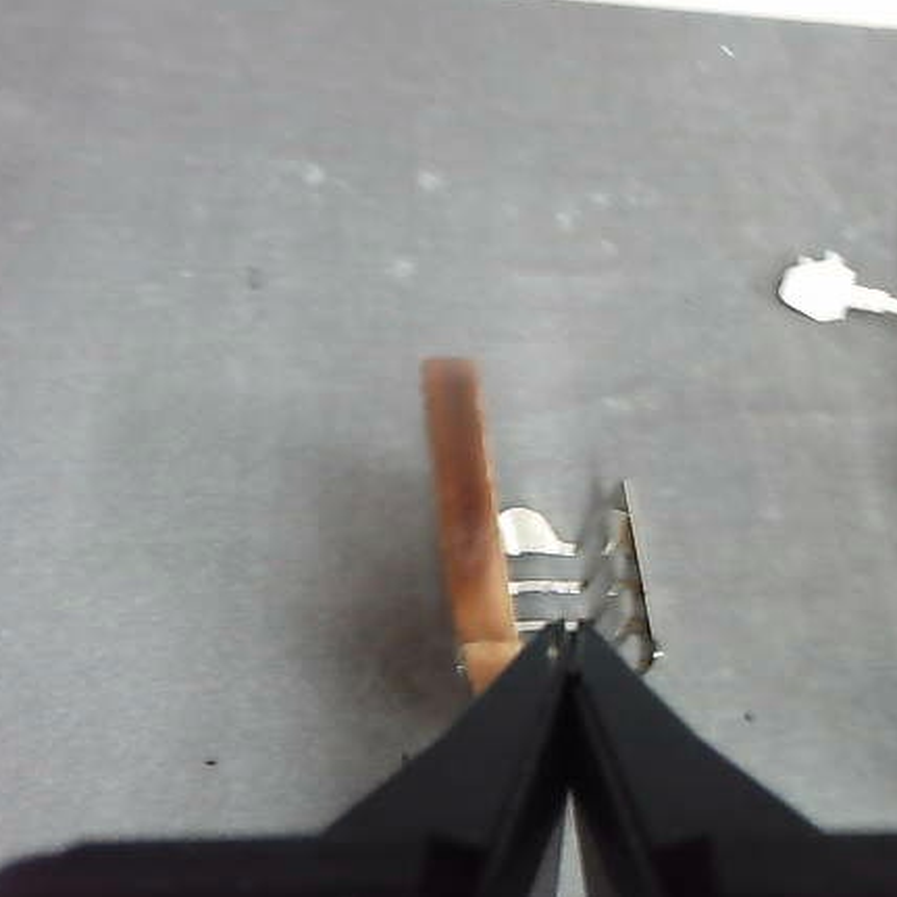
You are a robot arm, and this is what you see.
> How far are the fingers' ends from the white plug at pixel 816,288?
About 450 mm straight-line.
